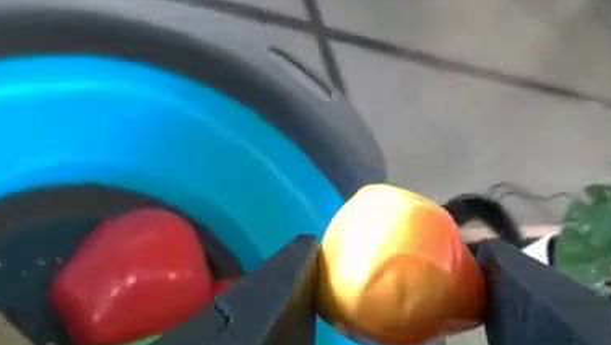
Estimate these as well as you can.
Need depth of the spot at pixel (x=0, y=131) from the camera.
Depth: 17.8 centimeters.

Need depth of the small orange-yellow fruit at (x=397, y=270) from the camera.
Depth: 8.4 centimeters.

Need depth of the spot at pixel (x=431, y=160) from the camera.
Depth: 219.7 centimeters.

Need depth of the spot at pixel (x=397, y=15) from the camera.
Depth: 272.4 centimeters.

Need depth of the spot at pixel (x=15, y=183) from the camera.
Depth: 19.6 centimeters.

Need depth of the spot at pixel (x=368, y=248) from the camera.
Depth: 8.6 centimeters.

